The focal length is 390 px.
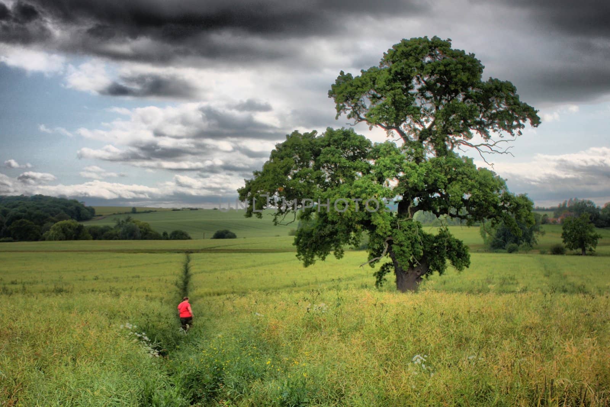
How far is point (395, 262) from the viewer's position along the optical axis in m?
22.3

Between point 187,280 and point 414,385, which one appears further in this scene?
point 187,280

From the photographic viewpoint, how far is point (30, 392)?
7.29m

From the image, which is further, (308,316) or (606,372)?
(308,316)

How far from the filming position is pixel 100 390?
23.4 feet

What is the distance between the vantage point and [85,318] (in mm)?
13500

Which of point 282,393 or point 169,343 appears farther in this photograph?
point 169,343

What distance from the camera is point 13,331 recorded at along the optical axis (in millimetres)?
11367

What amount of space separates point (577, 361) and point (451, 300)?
257 inches

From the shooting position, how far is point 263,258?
1896 inches

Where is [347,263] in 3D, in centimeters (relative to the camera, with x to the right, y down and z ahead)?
(510, 712, 4622)

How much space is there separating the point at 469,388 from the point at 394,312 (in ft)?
16.9

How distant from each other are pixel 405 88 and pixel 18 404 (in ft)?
67.6

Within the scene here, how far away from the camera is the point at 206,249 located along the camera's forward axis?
63562 mm

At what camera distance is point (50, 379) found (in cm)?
801

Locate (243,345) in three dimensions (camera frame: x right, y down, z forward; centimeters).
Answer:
(-159, 365, 998)

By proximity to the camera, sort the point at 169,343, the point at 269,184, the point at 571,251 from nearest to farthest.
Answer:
1. the point at 169,343
2. the point at 269,184
3. the point at 571,251

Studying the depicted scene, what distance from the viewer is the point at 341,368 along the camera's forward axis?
7773 mm

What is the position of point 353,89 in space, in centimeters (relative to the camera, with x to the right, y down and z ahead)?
(266, -617, 2112)

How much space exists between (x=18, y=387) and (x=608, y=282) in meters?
37.4

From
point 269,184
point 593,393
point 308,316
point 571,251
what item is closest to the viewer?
point 593,393

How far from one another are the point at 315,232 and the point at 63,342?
13.7 metres

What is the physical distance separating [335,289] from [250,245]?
48538 millimetres
